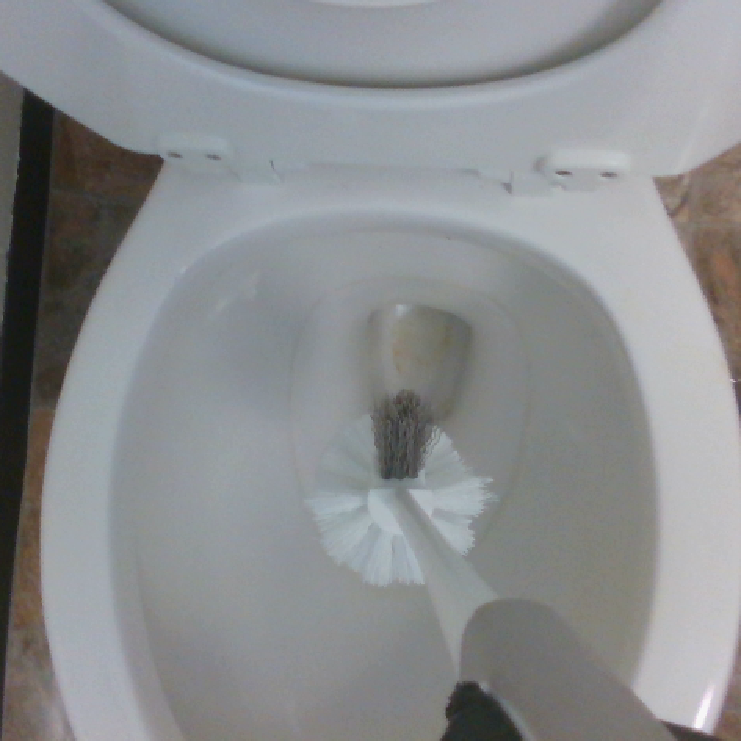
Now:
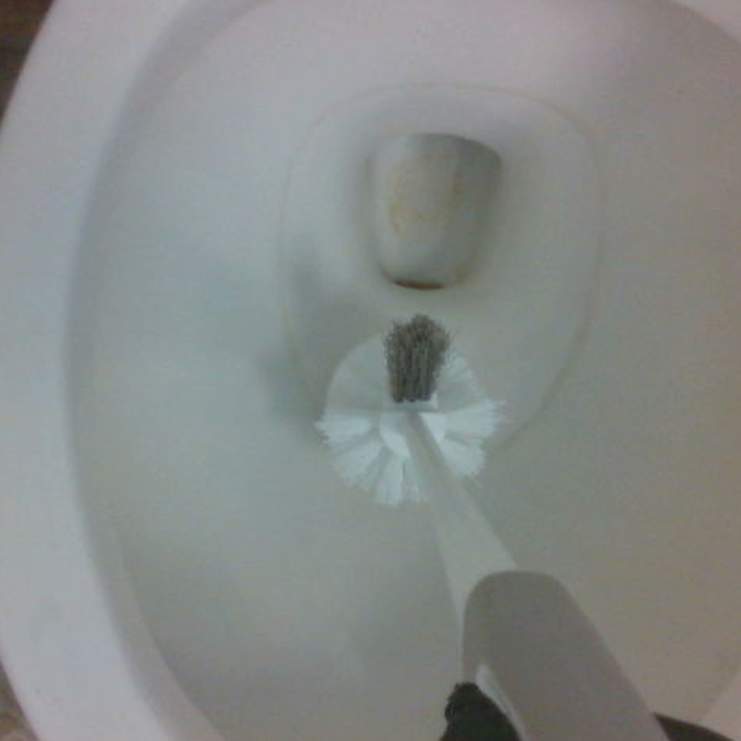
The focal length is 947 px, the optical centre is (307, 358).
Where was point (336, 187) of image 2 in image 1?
[344, 346]
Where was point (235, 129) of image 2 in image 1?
[253, 324]
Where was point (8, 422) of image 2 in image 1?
[76, 550]
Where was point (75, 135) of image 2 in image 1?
[124, 364]
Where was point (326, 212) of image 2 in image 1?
[335, 366]
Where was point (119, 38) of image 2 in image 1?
[153, 301]
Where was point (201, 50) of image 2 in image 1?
[216, 289]
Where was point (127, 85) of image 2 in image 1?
[159, 327]
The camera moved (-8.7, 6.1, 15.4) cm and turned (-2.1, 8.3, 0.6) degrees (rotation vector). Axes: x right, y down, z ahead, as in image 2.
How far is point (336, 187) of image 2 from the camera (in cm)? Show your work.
Same point in image 1: (344, 346)
Lens distortion: small
Without the rotation = (344, 346) rotated by (2.1, -8.3, -0.6) degrees = (206, 311)
Parallax in x = 206 − 336 = -130 px
Pixels from centre = 206 − 307 = -101 px
Depth = (focal length × move right − pixels from centre × move ahead) / parallax = (947 × (-8.7) − (-101) × 15.4) / (-130) = (-8238.9 − (-1555.4)) / (-130) = -6683.5 / (-130) = 51.4 cm
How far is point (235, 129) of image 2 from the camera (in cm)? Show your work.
Same point in image 1: (253, 324)
Lens distortion: small
Without the rotation = (253, 324) rotated by (2.1, -8.3, -0.6) degrees = (112, 289)
Parallax in y = 289 − 129 = 160 px
Pixels from centre = 289 − 358 = -69 px
Depth = (focal length × move down − pixels from centre × move ahead) / parallax = (947 × 6.1 − (-69) × 15.4) / 160 = (5776.7 − (-1062.6)) / 160 = 6839.3 / 160 = 42.7 cm
